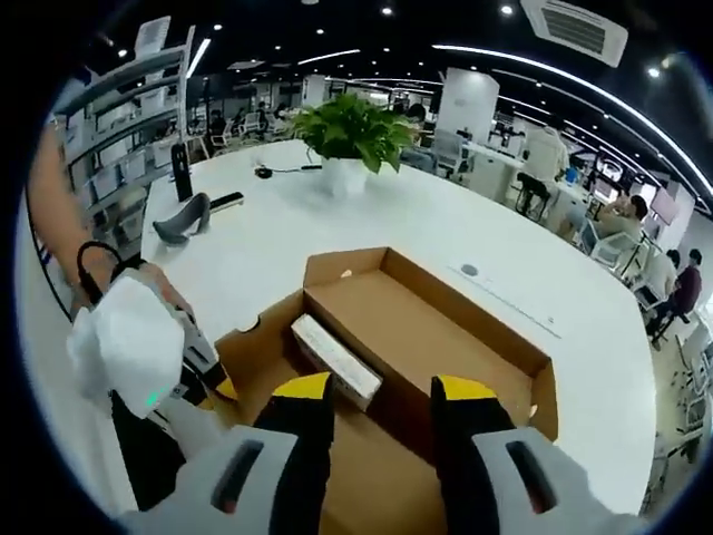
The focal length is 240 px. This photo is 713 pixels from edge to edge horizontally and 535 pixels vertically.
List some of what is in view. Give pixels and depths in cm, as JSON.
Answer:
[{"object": "potted plant", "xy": [354, 140], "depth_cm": 54.4}, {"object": "white table", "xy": [334, 224], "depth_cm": 55.8}, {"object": "shoe box", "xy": [478, 334], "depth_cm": 29.3}]

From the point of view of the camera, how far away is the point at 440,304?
1.062ft

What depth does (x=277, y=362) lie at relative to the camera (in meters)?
0.273

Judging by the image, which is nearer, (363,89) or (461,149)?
(461,149)

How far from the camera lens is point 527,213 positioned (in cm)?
229.9

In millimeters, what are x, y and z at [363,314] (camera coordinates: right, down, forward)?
(-13, 47, 258)

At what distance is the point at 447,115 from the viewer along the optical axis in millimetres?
4311

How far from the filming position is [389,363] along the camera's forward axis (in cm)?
20.2

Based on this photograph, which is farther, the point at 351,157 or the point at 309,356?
the point at 351,157

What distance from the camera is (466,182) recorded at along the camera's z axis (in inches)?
113.46

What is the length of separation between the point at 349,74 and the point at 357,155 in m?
6.151

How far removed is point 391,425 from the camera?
23.0 centimetres

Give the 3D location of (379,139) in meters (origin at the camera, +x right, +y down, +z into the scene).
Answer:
(0.011, -0.361, 0.569)

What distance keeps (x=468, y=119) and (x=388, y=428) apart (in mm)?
5650

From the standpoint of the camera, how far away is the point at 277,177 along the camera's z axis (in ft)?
2.649

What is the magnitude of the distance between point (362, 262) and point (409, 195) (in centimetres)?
52.5

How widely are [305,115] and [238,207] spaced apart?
13.18 inches

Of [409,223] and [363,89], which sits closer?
[409,223]
